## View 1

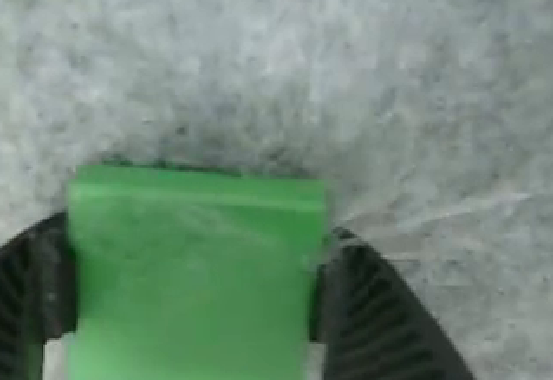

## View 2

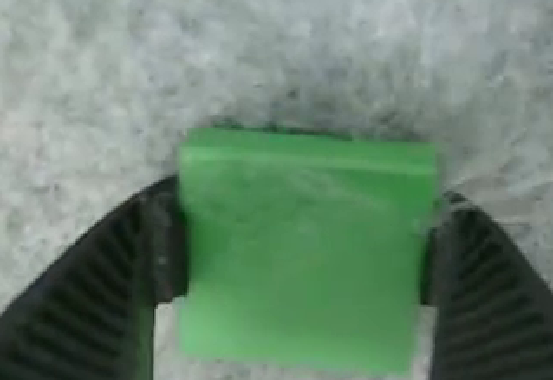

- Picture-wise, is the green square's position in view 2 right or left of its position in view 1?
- Right
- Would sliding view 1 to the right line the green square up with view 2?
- Yes
